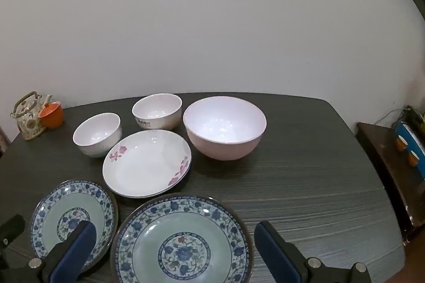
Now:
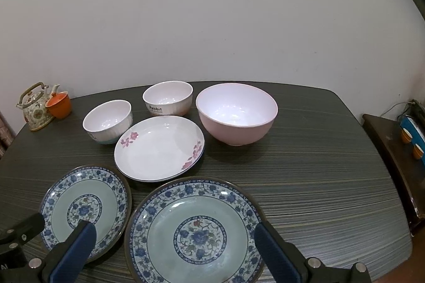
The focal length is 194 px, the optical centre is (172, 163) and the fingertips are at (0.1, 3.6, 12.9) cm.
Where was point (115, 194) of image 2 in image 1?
[103, 208]
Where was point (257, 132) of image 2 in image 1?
[244, 148]
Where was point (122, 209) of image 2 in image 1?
[109, 224]
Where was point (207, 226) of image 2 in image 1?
[191, 243]
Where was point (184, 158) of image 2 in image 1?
[171, 173]
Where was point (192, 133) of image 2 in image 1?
[180, 147]
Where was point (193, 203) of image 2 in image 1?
[178, 219]
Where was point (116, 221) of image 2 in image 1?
[103, 236]
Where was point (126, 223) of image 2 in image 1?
[112, 238]
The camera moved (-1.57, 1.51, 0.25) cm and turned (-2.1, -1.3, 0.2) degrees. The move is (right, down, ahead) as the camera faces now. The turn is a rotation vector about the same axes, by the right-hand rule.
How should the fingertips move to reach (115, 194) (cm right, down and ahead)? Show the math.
In image 1: (103, 208)
Lens distortion: small
Without the rotation = (103, 208) rotated by (2.1, 1.3, -0.2) degrees = (109, 200)
Parallax in x = 109 - 115 = -6 px, too small to triangulate
Estimated depth: about 31.6 cm
Right of the camera: about -9.6 cm
Down from the camera: about 5.2 cm
From the fingertips = (right, down, depth) - fingertips = (-9.6, 5.2, 31.6) - (0.1, 3.6, 12.9) = (-9.7, 1.6, 18.7) cm
Would closing now pinch that exact spot? no
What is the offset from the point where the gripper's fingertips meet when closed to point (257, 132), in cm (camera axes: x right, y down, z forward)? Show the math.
In image 1: (244, 148)
Lens distortion: small
Without the rotation = (244, 148) rotated by (2.1, 1.3, -0.2) degrees = (249, 140)
Parallax in x = 249 - 257 = -8 px, too small to triangulate
Estimated depth: about 28.9 cm
Right of the camera: about 13.7 cm
Down from the camera: about -5.0 cm
From the fingertips = (right, down, depth) - fingertips = (13.7, -5.0, 28.9) - (0.1, 3.6, 12.9) = (13.6, -8.6, 16.0) cm
Would closing now pinch that exact spot? no
